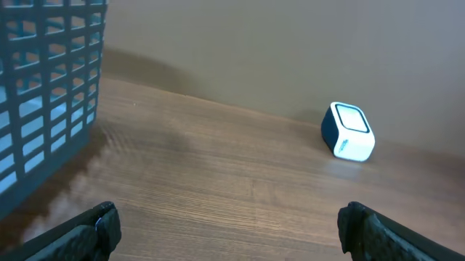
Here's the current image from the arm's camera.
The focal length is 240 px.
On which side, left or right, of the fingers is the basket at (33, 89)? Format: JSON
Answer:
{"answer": "left"}
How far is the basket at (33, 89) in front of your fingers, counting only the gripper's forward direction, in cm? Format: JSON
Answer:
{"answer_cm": 13.1}
